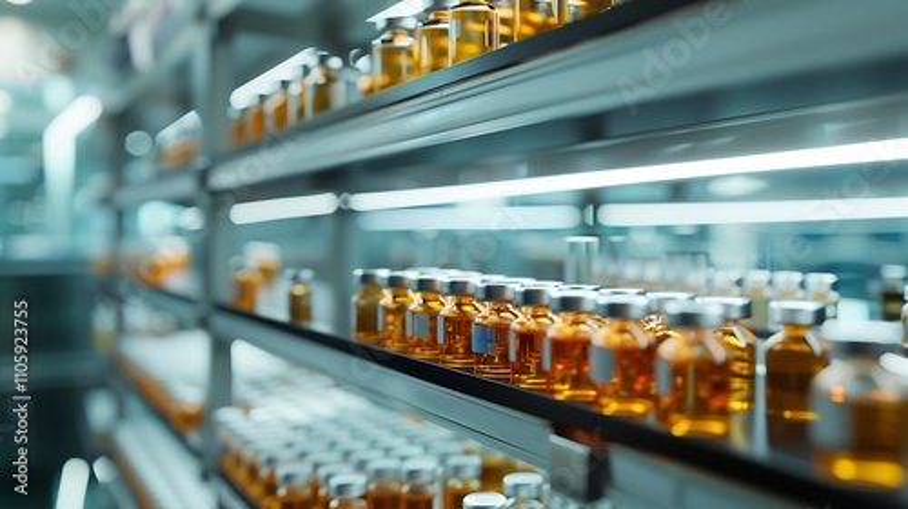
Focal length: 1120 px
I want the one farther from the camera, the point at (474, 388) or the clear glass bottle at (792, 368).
The point at (474, 388) is further.
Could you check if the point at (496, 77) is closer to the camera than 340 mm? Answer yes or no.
No.
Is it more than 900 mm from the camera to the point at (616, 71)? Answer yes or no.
No.
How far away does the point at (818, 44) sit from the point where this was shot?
Estimated at 355 mm.
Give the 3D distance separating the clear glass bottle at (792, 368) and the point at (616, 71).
Around 137 mm.
